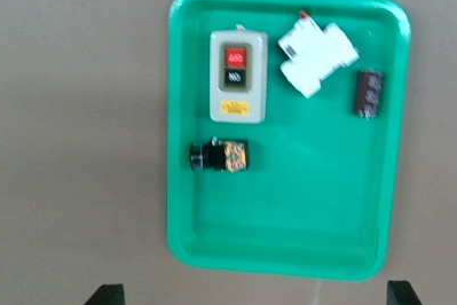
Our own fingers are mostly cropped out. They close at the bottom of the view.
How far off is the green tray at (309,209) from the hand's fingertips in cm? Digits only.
38.9
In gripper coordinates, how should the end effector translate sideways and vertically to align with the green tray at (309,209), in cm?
right by 3.8, down by 7.8
